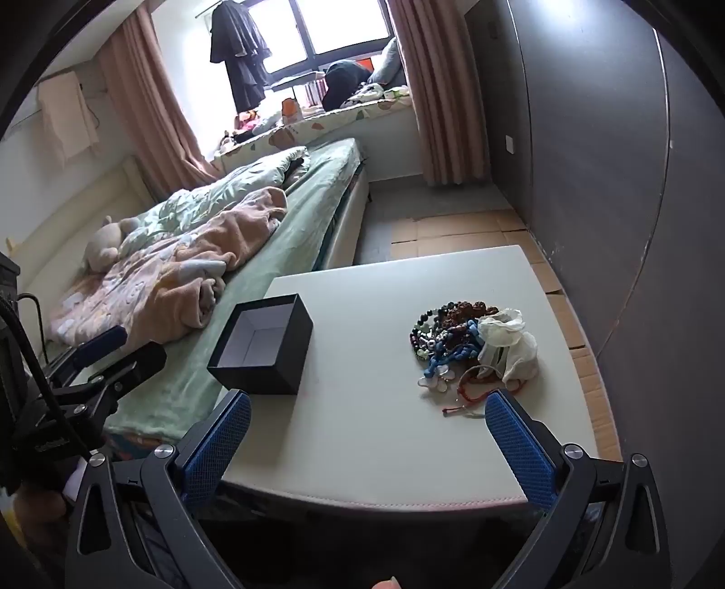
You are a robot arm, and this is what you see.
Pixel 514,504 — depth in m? 0.168 m
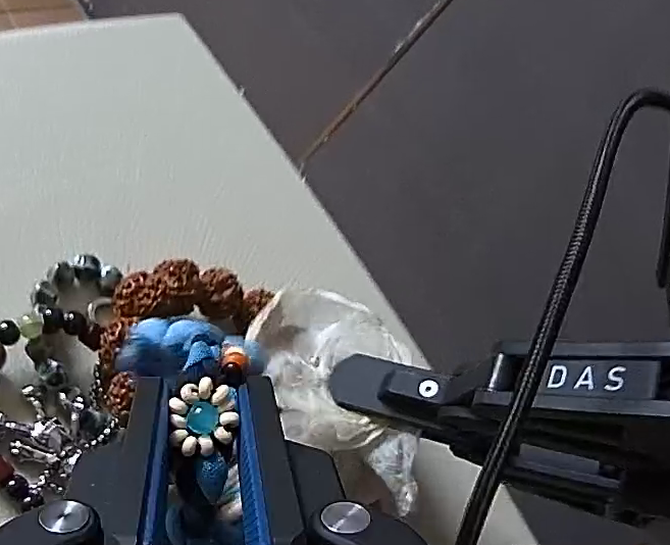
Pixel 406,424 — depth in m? 0.195 m
